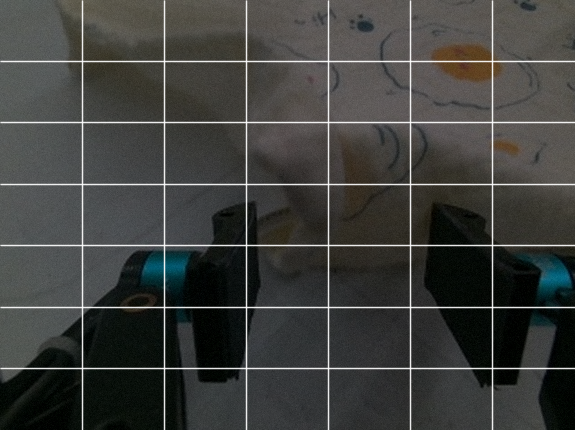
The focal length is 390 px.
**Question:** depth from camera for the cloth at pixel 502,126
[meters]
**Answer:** About 0.165 metres.

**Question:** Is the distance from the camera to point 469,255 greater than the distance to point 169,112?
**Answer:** Nope.

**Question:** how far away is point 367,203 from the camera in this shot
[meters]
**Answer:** About 0.098 metres.

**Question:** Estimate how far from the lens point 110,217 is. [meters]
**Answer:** About 0.139 metres.

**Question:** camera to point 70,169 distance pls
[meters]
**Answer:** About 0.152 metres.

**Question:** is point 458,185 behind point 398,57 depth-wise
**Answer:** Nope.

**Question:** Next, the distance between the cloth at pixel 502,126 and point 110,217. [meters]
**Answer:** About 0.163 metres.

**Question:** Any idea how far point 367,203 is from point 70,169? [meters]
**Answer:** About 0.117 metres.

